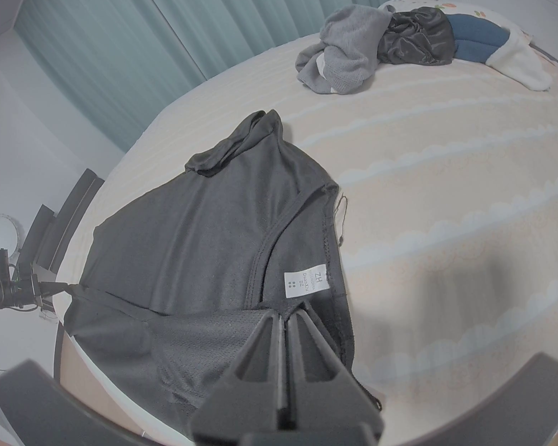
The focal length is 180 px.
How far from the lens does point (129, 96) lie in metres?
1.335

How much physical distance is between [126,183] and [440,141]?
2.352 ft

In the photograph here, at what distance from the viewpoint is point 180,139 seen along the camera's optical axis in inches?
16.93

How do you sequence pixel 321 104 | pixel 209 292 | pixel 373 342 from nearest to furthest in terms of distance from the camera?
1. pixel 373 342
2. pixel 209 292
3. pixel 321 104

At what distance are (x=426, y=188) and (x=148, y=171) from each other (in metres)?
0.552

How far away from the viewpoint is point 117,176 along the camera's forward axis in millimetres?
629

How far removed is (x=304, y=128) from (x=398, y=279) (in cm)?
20.9

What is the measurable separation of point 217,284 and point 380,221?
0.148 metres

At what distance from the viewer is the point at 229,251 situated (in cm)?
17.3

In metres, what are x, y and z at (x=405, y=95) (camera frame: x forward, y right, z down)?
(0.190, 0.176, -0.175)

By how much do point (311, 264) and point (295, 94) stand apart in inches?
12.33

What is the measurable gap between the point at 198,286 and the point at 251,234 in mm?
73

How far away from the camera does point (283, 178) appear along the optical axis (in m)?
0.191

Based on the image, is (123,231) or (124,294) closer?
(124,294)

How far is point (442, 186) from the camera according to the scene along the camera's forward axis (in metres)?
0.121

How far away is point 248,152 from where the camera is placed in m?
0.238

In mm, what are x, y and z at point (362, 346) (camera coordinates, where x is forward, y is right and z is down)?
(98, 53, 78)

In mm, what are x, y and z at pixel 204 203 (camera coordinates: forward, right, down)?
(226, -95, -25)

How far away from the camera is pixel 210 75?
47.60 inches

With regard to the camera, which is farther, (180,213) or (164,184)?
(164,184)

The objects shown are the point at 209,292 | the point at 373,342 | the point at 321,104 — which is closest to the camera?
the point at 373,342

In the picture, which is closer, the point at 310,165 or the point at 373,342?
the point at 373,342

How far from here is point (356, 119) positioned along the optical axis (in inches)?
7.88
